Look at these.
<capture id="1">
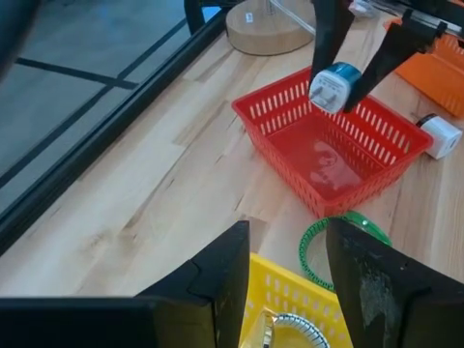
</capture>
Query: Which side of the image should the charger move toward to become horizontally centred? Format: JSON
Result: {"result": "left"}
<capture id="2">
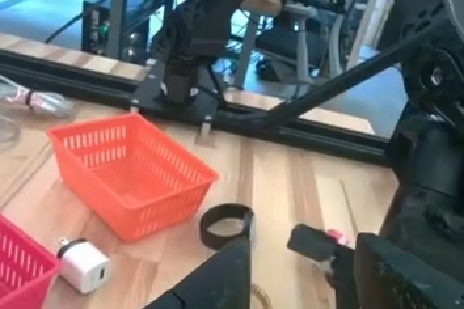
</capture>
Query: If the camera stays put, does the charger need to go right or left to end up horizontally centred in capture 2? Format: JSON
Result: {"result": "right"}
